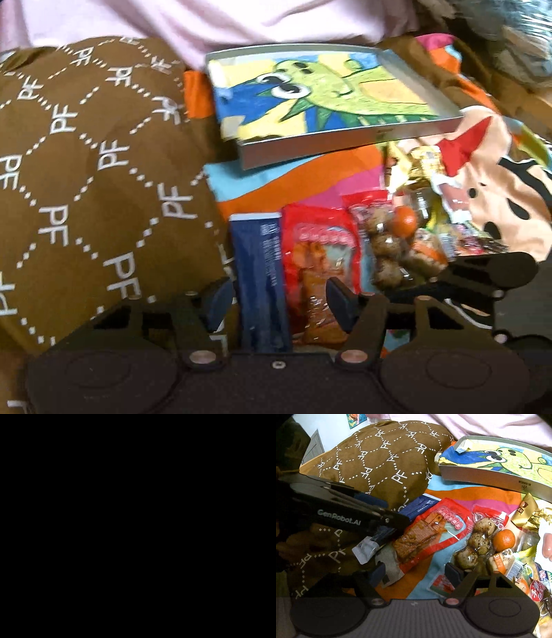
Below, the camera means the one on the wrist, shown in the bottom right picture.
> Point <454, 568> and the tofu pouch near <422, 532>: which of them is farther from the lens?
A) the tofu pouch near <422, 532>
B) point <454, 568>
A
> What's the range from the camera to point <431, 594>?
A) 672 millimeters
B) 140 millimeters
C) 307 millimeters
B
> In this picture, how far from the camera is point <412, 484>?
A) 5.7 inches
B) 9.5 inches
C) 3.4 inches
B
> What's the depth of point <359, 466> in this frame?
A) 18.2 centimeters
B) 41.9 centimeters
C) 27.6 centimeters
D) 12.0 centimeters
C
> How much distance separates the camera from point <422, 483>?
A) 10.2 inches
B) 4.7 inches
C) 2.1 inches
A
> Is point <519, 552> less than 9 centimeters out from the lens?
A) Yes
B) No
B
